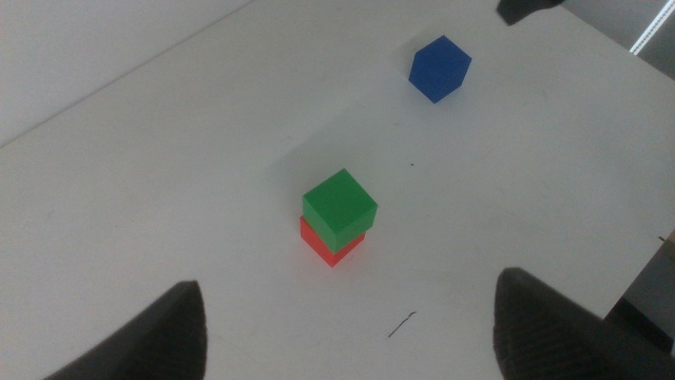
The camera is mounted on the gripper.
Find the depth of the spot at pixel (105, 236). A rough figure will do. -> 21 in.
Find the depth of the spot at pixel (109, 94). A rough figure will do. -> 25 in.
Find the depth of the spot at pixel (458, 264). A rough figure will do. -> 21 in.
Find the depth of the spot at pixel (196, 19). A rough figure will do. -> 25 in.
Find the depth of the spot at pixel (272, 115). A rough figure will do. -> 24 in.
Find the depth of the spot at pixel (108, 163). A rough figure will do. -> 23 in.
